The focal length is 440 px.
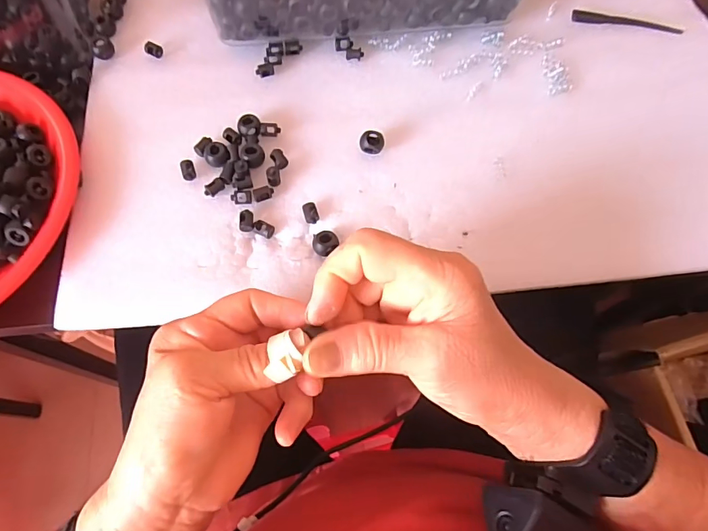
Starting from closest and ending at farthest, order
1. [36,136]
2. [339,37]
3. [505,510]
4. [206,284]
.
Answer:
[505,510]
[206,284]
[36,136]
[339,37]

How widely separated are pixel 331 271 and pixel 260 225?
116 millimetres

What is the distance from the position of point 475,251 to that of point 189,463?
8.72 inches

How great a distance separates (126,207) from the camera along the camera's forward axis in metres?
0.304

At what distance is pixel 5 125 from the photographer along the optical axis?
0.314 m

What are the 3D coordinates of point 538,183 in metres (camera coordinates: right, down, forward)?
(0.134, -0.060, 0.336)

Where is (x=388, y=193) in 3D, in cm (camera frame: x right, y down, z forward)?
(2.3, -5.2, 32.4)

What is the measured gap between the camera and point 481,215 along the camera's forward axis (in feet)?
1.054

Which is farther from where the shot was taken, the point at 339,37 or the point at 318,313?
the point at 339,37

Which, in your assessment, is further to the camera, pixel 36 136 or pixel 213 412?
pixel 36 136

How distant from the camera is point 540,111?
360mm

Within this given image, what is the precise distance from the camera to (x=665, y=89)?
0.370m

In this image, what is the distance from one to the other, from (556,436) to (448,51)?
304mm

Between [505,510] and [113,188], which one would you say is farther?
[113,188]

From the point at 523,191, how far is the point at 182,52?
0.982ft

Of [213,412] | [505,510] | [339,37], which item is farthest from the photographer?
[339,37]

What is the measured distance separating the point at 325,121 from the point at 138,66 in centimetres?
16.6

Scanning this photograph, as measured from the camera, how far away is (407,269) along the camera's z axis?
0.205 metres

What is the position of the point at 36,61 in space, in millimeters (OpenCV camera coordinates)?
(-265, -170, 352)

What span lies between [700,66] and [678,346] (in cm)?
25.5

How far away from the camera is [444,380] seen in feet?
0.651

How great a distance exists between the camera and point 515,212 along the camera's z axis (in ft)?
1.065

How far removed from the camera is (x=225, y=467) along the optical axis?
0.211 meters
